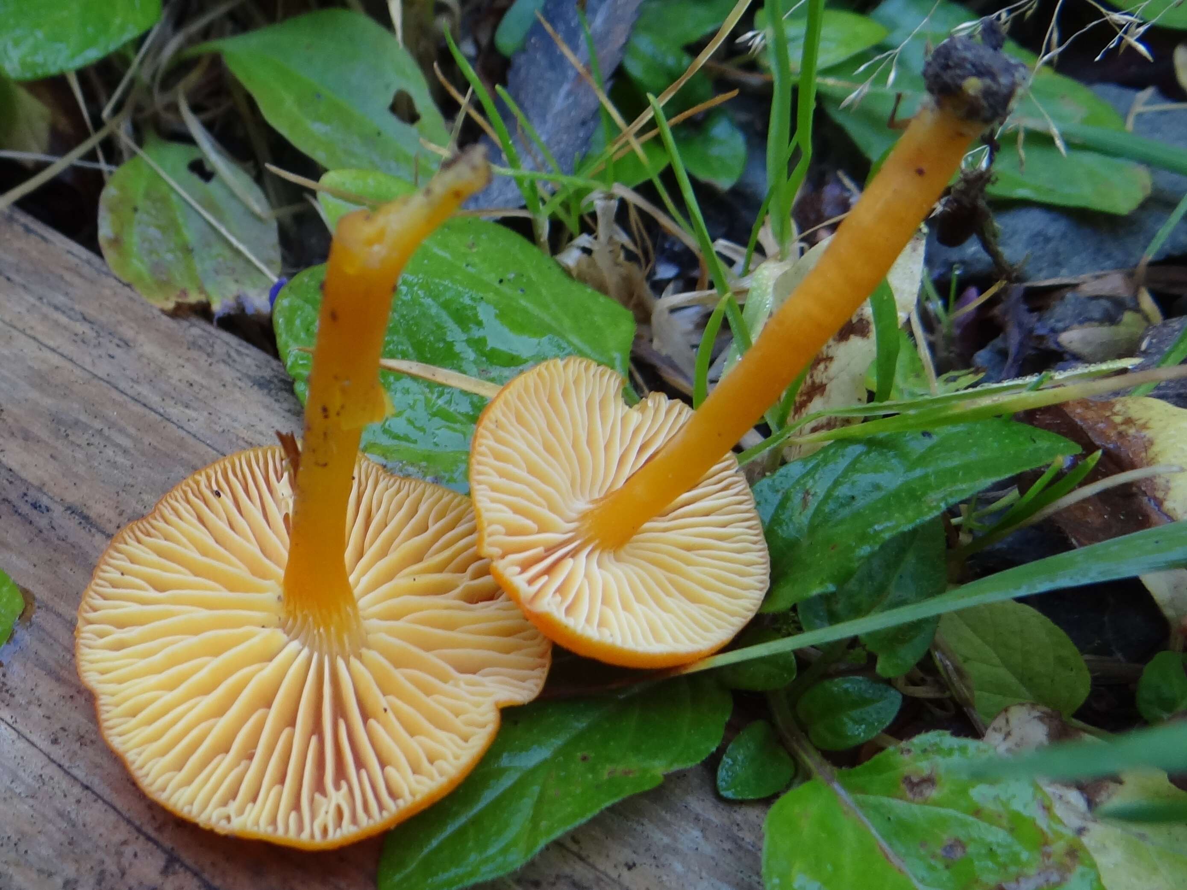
> Tell me the distance from the viewpoint to the upturned mushroom seen at x=309, y=605. (in cm) Just the number.
9.5
> Tell me by how much the green leaf seen at x=457, y=327 is farther from the camera than pixel x=179, y=647. (in cm) Just the number.
2.7
> i need the depth for pixel x=502, y=416
(in cm) Just the number.
10.1
> Depth reading at pixel x=234, y=360? (in cm) Just the number.
12.6
> For the log: distance between the green leaf seen at x=457, y=327 and the upturned mushroom seen at x=309, y=605? (in cm) Just the number.
3.7
> Camera distance of pixel x=1045, y=315? (in cm) Just the number.
14.0
> What's the distance between pixel x=502, y=416 and pixel x=1045, y=315? (in cm) Just the number.
7.0
